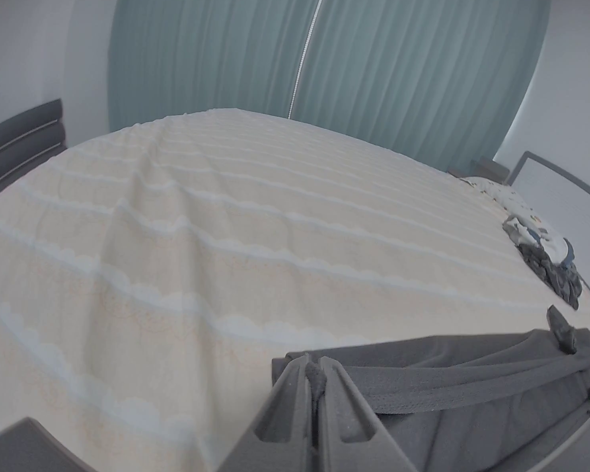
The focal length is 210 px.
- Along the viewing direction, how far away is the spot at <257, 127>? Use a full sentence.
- From the lens, the spot at <257, 127> is about 71.3 cm away.
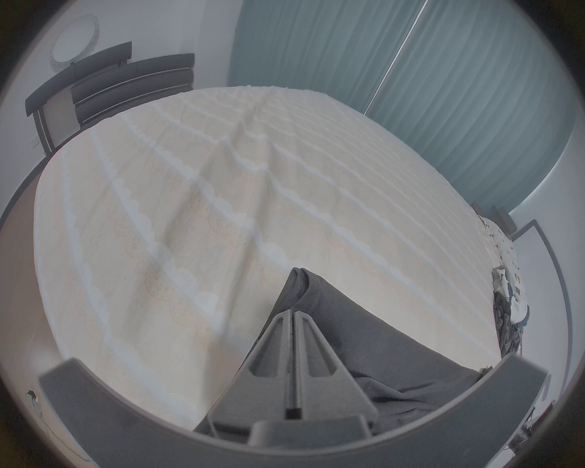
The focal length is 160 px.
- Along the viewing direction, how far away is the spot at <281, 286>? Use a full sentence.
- From the lens, the spot at <281, 286> is about 13.4 cm away.
